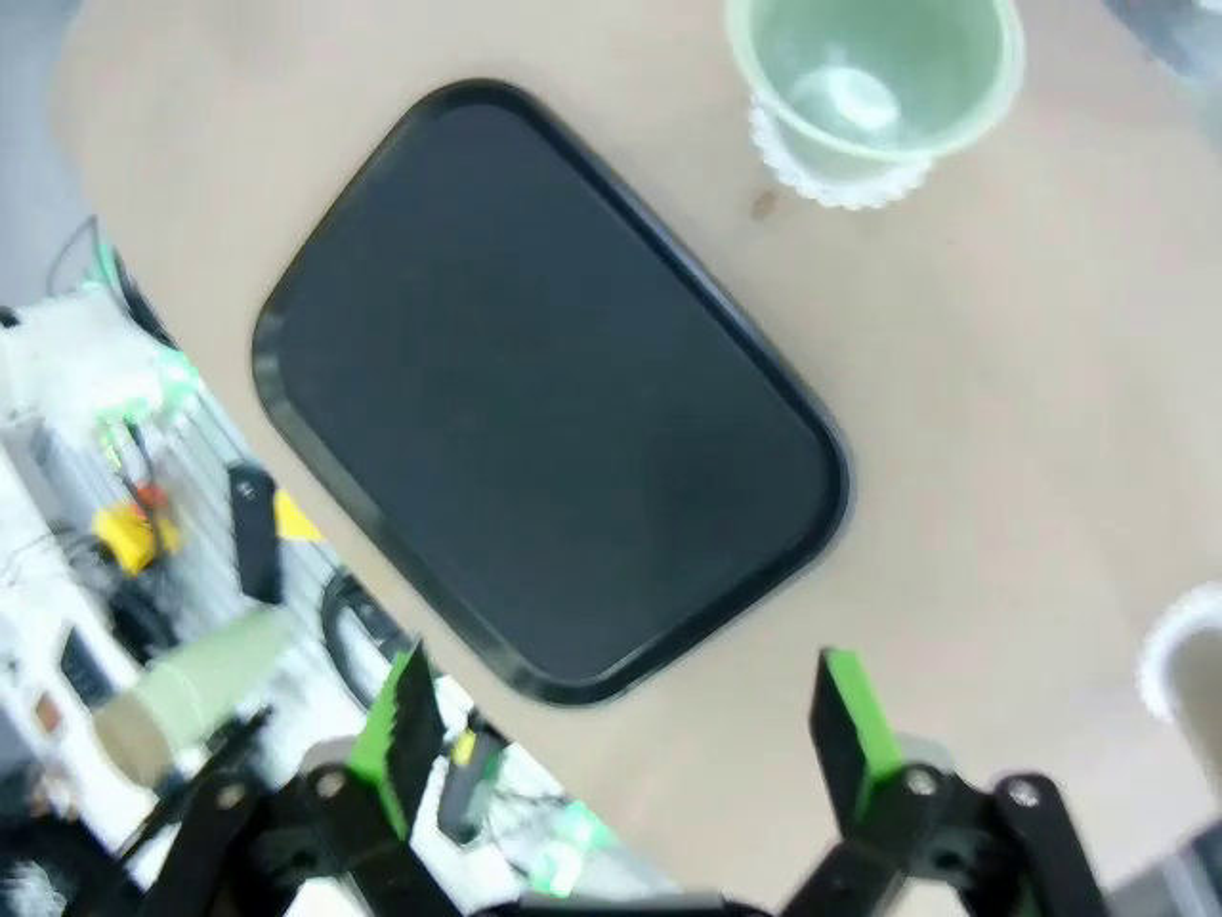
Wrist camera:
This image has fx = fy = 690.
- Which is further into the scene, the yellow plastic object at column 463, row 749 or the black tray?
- Looks like the yellow plastic object.
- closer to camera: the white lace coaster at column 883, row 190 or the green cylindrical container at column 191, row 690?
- Pretty sure it's the white lace coaster.
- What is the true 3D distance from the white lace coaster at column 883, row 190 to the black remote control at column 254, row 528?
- Somewhere around 63.6 cm.
